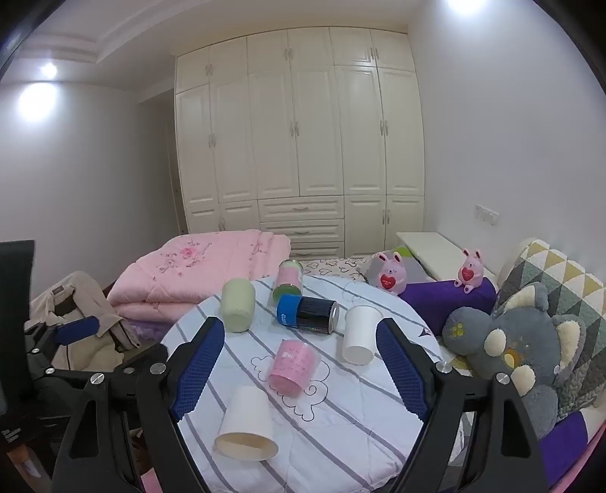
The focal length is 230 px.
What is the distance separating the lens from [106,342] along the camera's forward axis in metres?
0.643

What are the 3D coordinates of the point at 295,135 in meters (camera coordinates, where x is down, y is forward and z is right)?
(-1.080, 1.836, -0.036)

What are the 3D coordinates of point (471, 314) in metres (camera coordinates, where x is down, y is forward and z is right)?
(0.195, 0.645, 0.607)

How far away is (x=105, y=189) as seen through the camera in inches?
74.57

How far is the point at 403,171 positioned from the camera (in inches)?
73.49

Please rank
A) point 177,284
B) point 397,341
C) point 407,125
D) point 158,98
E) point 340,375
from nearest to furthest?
point 397,341
point 340,375
point 177,284
point 407,125
point 158,98

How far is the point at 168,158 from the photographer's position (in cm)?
307.4

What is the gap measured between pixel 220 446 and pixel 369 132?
2.172 meters

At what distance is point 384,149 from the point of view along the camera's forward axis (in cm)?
181.0

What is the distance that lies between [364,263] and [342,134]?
3.690ft

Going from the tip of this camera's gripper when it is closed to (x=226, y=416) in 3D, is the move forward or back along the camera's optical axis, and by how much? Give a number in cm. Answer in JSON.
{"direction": "forward", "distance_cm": 9.1}

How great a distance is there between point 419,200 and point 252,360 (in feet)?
6.940

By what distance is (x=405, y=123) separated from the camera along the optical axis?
1.685 m

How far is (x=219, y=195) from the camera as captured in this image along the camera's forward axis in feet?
6.885

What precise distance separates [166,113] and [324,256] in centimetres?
333.9

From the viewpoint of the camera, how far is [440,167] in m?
1.540

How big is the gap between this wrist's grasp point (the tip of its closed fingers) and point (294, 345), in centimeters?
22.0

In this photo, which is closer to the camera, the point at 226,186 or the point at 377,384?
the point at 377,384

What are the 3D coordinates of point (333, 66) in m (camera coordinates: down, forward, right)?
(-1.712, 1.539, 0.300)

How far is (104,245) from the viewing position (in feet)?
6.404

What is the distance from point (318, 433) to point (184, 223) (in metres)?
3.868

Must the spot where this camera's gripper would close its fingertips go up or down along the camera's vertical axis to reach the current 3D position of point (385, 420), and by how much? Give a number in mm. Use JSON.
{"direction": "down", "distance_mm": 179}

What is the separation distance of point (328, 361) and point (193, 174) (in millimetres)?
2228

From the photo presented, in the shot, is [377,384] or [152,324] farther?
[152,324]

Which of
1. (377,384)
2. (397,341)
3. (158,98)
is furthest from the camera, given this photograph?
(158,98)

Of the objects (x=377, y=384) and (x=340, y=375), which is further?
(x=340, y=375)

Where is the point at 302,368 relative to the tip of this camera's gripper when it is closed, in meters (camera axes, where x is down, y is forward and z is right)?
(0.115, 0.175, 0.004)
